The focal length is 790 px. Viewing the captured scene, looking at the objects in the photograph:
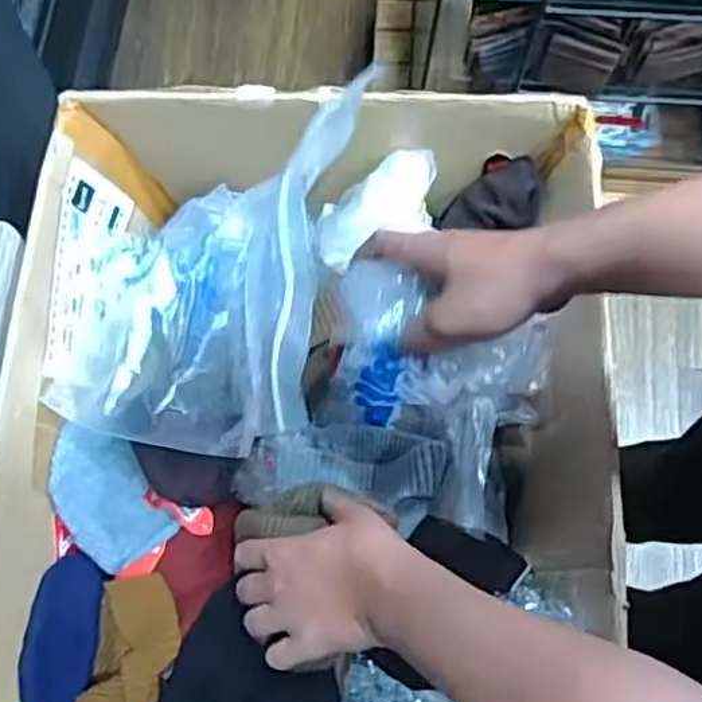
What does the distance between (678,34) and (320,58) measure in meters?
0.772

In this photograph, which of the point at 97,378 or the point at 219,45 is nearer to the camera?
the point at 97,378

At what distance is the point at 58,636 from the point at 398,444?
0.359 meters

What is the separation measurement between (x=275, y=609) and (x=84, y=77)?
1504mm

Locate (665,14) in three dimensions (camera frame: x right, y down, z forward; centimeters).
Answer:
(44.2, -47.4, 115.9)

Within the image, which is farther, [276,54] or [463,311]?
[276,54]

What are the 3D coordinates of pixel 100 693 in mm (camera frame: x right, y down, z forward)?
(-212, 290, 645)

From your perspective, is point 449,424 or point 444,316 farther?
point 449,424

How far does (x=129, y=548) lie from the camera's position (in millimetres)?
735

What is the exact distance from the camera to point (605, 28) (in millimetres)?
1184

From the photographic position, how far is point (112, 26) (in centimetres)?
178.2

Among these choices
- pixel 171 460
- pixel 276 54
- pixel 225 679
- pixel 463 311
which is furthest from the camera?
pixel 276 54

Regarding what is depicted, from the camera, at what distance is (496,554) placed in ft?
2.292

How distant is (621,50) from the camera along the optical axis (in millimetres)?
1221

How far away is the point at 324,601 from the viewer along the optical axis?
552mm

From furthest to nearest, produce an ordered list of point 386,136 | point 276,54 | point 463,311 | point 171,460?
point 276,54 → point 386,136 → point 171,460 → point 463,311

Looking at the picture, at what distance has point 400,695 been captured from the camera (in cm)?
63.9

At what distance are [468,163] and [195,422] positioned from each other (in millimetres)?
391

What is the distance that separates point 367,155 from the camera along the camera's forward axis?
2.668 ft

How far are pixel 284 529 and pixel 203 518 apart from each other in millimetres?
116

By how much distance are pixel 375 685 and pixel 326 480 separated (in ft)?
0.588

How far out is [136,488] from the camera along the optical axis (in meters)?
0.760

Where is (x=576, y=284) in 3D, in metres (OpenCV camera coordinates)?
(0.140, -0.041, 0.500)
